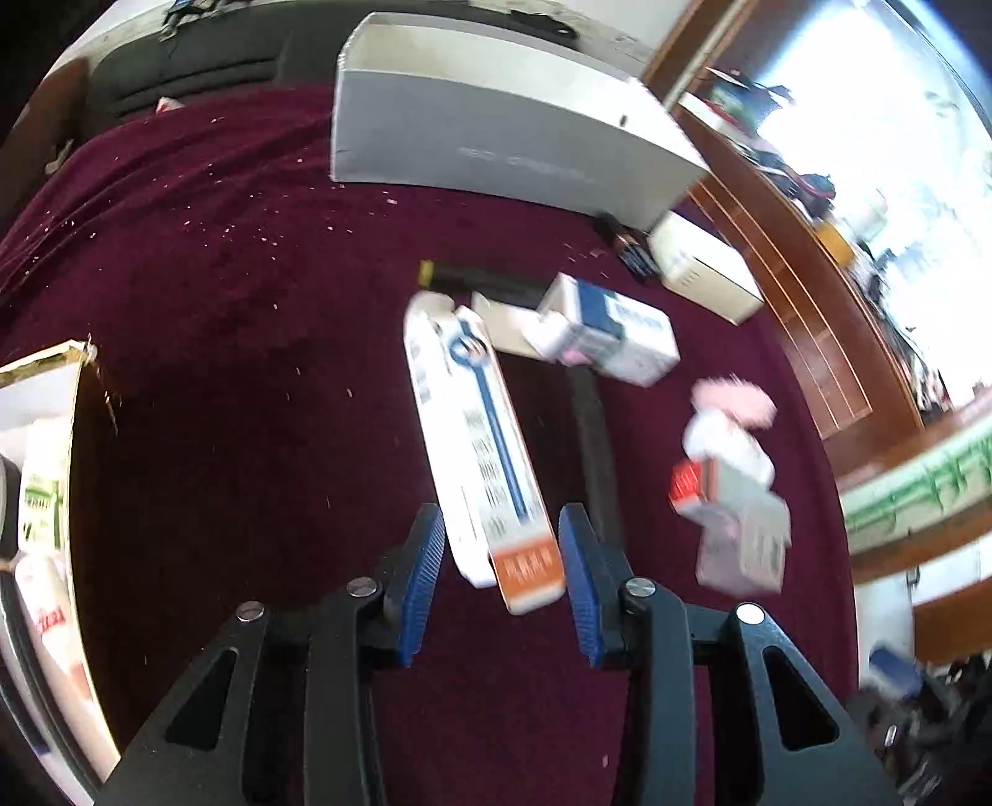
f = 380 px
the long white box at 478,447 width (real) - 3.9 cm
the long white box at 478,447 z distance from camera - 14.8 cm
